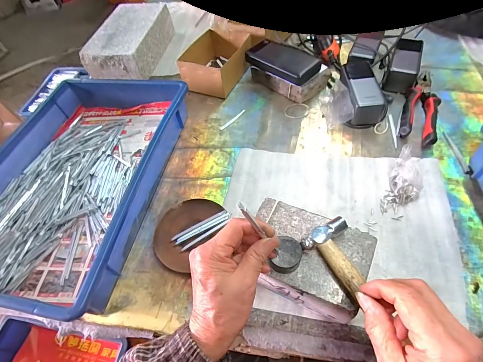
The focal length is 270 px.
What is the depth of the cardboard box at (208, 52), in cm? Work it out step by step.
Edge pixels: (176, 63), (247, 63)
Physical span ≈ 16.5 cm
Span in the image = 247 - 176 = 71 px
Distance = focal length · physical span / span in the image = 270 · 16.5 / 71 = 62.7 cm
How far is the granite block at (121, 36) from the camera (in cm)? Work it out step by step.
Edge pixels: (84, 45), (168, 44)
Physical span ≈ 21.8 cm
Span in the image = √((168 - 84)² + (45 - 44)²) = 84 px
Distance = focal length · physical span / span in the image = 270 · 21.8 / 84 = 70.1 cm
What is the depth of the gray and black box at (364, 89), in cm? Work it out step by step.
Edge pixels: (357, 59), (371, 126)
Physical span ≈ 13.4 cm
Span in the image = √((371 - 357)² + (126 - 59)²) = 68 px
Distance = focal length · physical span / span in the image = 270 · 13.4 / 68 = 53.2 cm
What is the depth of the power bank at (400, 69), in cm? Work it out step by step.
Edge pixels: (413, 39), (394, 93)
Physical span ≈ 12.1 cm
Span in the image = √((413 - 394)² + (93 - 39)²) = 57 px
Distance = focal length · physical span / span in the image = 270 · 12.1 / 57 = 57.3 cm
